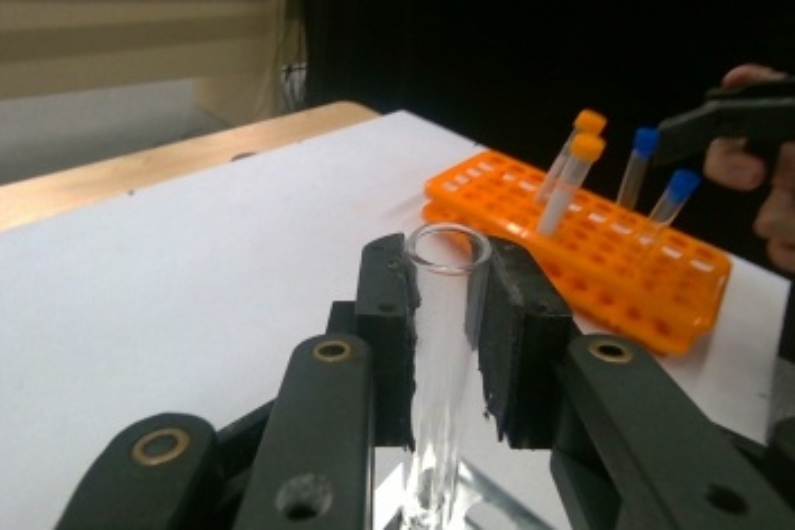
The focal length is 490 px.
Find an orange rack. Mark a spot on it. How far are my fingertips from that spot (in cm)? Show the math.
Where the fingertips would meet: at (434, 278), depth ≈ 11.2 cm
Orange rack: at (641, 277), depth ≈ 36.1 cm
Ahead = object depth − fingertip depth = 36.1 − 11.2 = 24.9 cm
Right of the fingertips ≈ 17.6 cm
Down from the fingertips ≈ 0.4 cm
Straight-line distance = √(ahead² + right² + down²) = √(24.9² + 17.6² + 0.4²) = 30.5 cm
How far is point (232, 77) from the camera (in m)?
1.949
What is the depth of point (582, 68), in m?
1.062
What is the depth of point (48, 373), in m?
0.272
